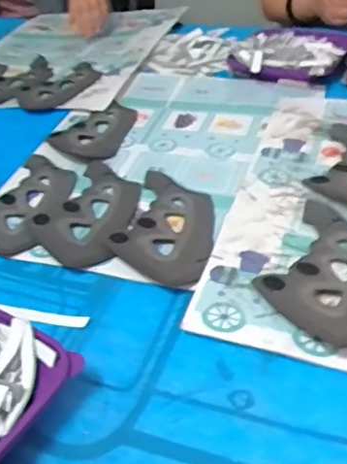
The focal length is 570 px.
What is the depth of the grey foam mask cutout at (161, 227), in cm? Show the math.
Edges: (204, 193), (158, 283)
Real span ≈ 11.8 cm
Apparent span = √((204 - 158)² + (283 - 193)²) = 101 px
Distance from the camera = focal length · real span / apparent span = 570 · 11.8 / 101 = 66.6 cm
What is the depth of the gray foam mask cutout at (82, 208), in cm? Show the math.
Edges: (59, 263), (139, 184)
Real span ≈ 13.8 cm
Apparent span = √((139 - 59)² + (263 - 184)²) = 112 px
Distance from the camera = focal length · real span / apparent span = 570 · 13.8 / 112 = 70.2 cm
